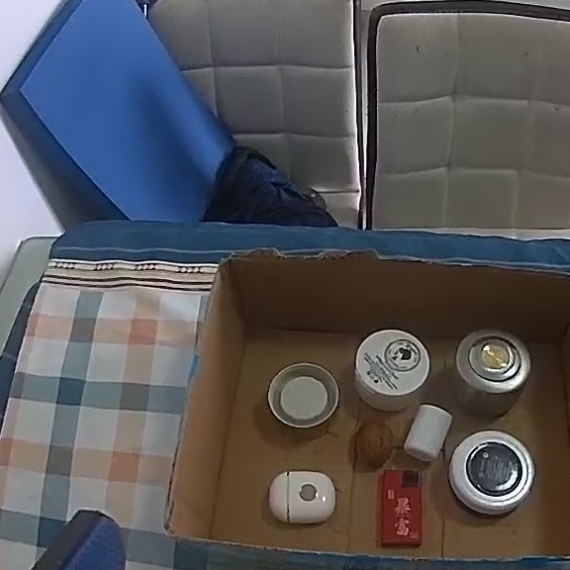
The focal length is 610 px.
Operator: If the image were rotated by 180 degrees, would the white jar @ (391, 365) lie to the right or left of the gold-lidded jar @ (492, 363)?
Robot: Right
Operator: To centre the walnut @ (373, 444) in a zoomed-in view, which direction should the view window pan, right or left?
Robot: Right
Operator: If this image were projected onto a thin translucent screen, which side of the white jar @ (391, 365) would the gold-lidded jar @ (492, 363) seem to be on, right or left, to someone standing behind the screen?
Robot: Left
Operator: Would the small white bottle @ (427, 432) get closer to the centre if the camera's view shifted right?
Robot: Yes
